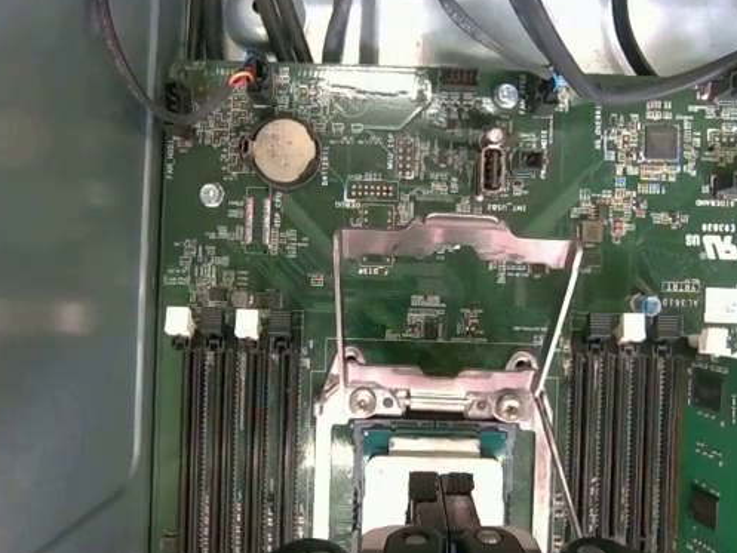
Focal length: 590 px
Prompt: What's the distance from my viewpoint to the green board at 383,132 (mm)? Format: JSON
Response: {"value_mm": 191}

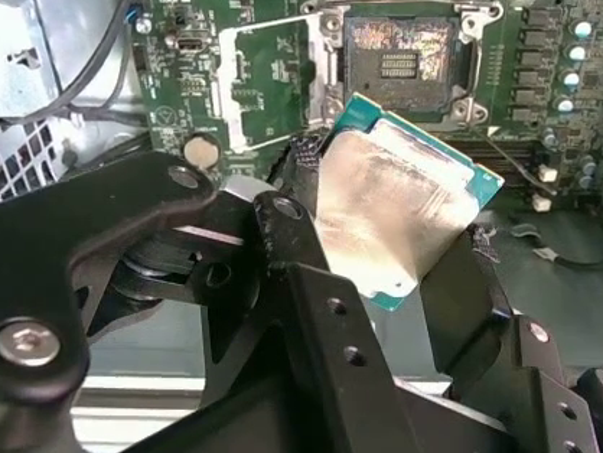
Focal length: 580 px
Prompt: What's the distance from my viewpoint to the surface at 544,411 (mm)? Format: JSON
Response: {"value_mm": 86}

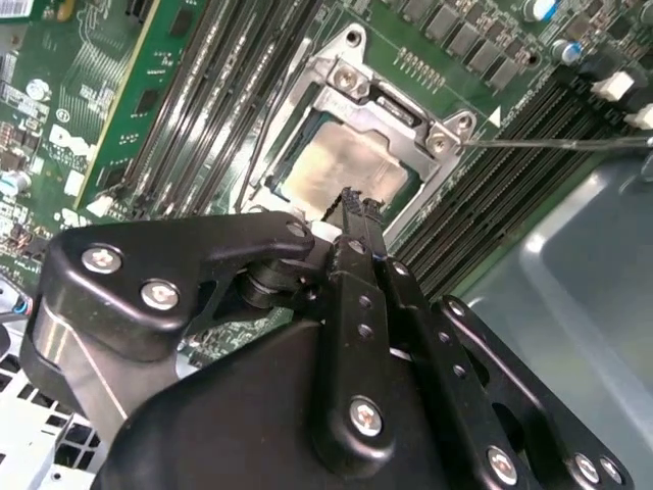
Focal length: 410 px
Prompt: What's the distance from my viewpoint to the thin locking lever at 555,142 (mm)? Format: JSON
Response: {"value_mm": 162}

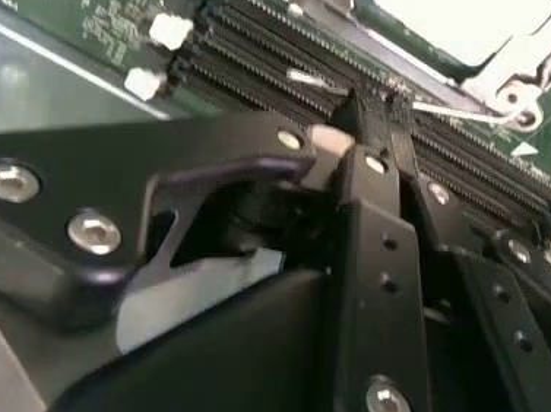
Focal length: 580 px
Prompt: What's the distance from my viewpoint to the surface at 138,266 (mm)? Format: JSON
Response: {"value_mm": 73}

